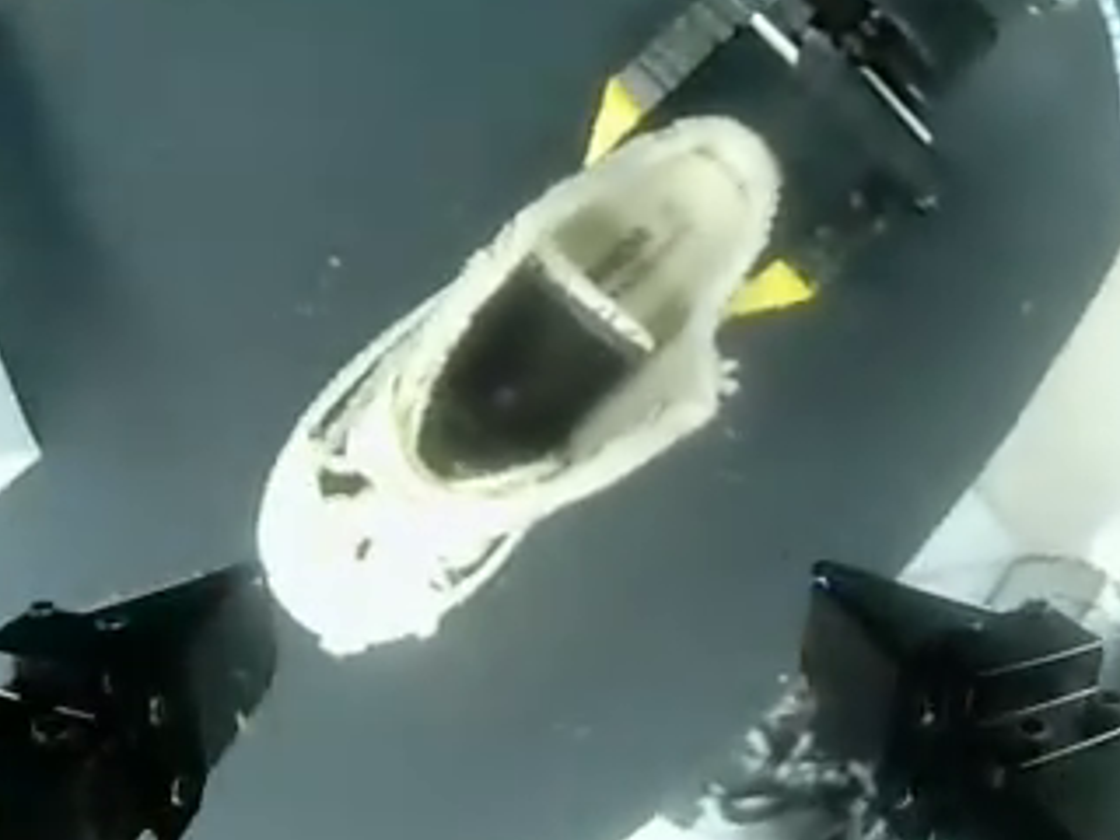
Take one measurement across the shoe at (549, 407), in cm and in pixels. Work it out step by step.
Real span ≈ 7.7 cm
Edge pixels: (452, 283), (609, 485)
Apparent span = √((609 − 452)² + (485 − 283)²) = 256 px
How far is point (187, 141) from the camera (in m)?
0.329
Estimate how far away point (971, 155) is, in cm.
34.0
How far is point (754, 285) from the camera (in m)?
0.287
